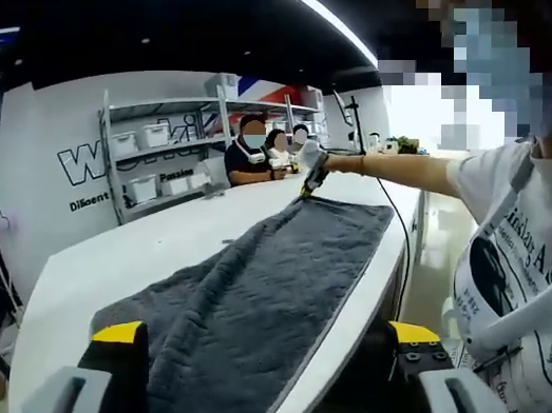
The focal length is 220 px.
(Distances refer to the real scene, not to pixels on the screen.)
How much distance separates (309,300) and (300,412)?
15.5 centimetres

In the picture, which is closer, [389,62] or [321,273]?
[321,273]

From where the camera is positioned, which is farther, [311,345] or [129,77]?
[129,77]

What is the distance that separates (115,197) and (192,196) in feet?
3.473

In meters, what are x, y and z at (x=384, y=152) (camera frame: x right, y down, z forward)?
(1.756, -0.907, 3.244)

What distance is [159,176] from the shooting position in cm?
266.1

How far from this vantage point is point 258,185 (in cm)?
144.8

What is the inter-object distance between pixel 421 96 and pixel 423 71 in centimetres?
70.0

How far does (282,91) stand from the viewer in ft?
15.518

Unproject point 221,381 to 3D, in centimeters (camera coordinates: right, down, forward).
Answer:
(-5.2, 16.4, 15.7)

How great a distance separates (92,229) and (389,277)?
2821mm

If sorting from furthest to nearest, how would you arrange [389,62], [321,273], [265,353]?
[389,62]
[321,273]
[265,353]

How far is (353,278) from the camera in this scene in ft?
0.998

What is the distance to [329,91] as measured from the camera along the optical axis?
557.8 cm

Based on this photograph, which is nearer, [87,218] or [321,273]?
[321,273]

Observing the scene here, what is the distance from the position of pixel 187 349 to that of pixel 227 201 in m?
0.905

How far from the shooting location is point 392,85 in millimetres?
4628

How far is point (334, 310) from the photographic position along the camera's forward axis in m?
0.245

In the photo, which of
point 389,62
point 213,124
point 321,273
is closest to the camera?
point 321,273

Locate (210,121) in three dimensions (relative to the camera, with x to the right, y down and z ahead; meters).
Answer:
(-1.015, -1.348, 3.226)

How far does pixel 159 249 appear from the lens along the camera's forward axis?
56.4 cm

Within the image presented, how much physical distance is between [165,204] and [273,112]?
2812 millimetres

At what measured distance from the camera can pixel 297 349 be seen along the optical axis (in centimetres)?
19.2
